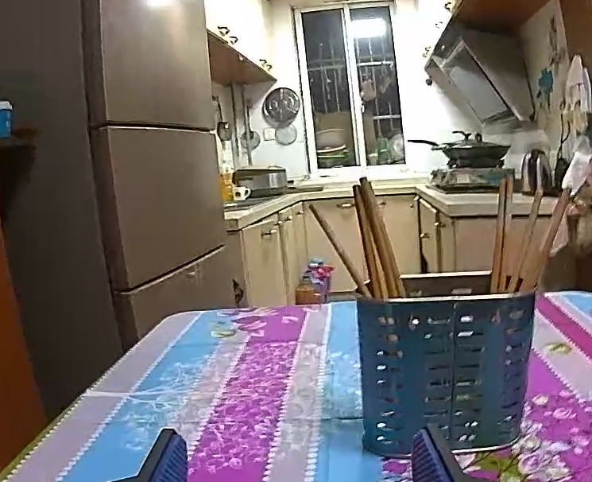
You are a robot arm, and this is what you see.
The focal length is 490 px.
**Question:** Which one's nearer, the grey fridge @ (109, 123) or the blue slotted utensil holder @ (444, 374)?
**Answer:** blue slotted utensil holder

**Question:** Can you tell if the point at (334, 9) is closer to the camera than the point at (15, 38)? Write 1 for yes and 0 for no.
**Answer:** 0

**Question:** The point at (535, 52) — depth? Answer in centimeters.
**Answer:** 205

